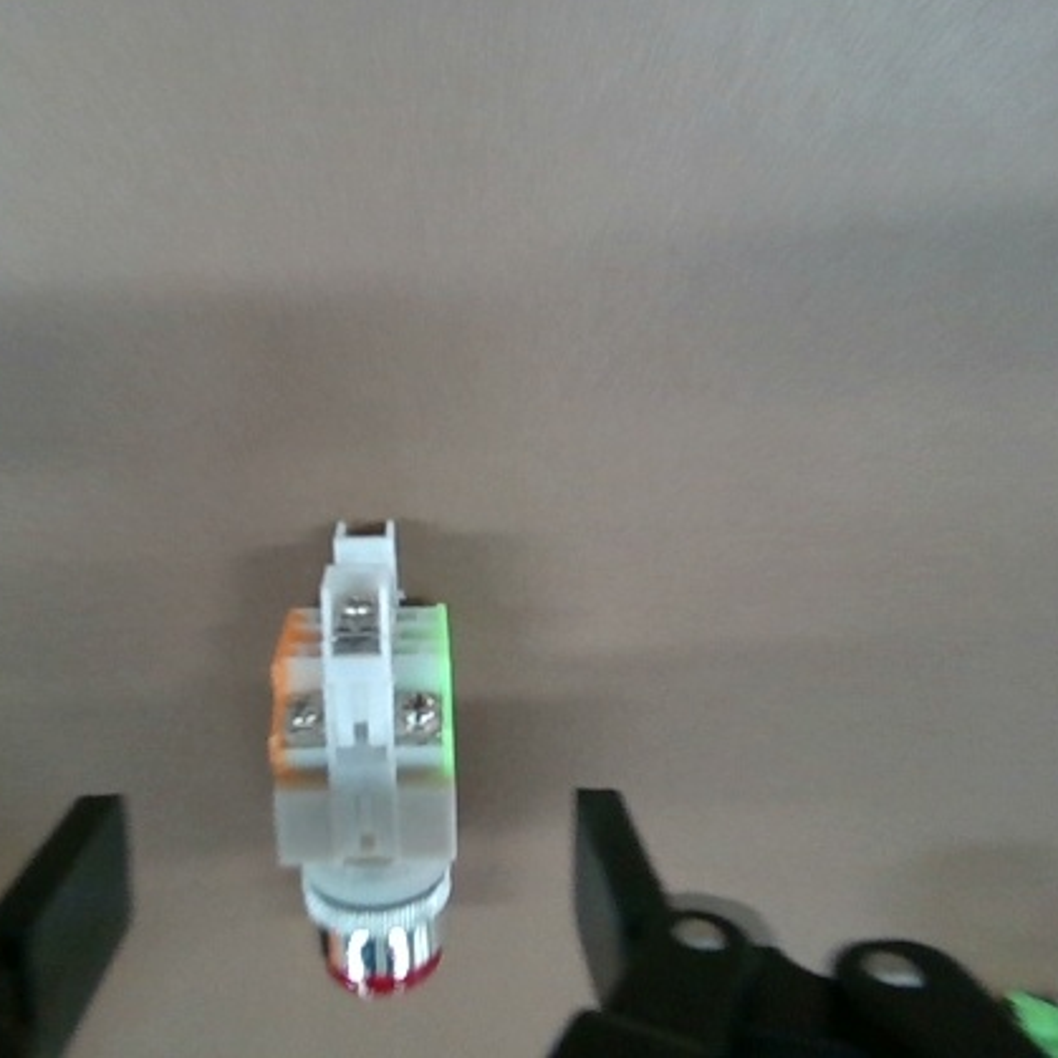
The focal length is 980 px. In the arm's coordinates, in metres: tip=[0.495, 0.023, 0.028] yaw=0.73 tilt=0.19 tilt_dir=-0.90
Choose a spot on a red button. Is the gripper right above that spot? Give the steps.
Red button: at (372, 731)
Where the gripper would land: (353, 833)
Offset right in the picture: about 0.004 m
Offset up in the picture: about 0.021 m
Picture right, in the arm's axes = (cos(yaw), sin(yaw)) = (cos(0.73), sin(0.73)) = (0.745, 0.667)
Picture up, in the arm's axes = (-sin(yaw), cos(yaw)) = (-0.667, 0.745)
Move = offset right * picture right + offset up * picture up = 0.004 * (0.745, 0.667) + 0.021 * (-0.667, 0.745) = (-0.011, 0.018) m
New position = tip + move = (0.495, 0.023) + (-0.011, 0.018) = (0.484, 0.041) m
Length of the move = sqrt((-0.011)^2 + 0.018^2) = 0.021 m
Lined up (within 0.02 m)? 0.021 >= 0.02, so no
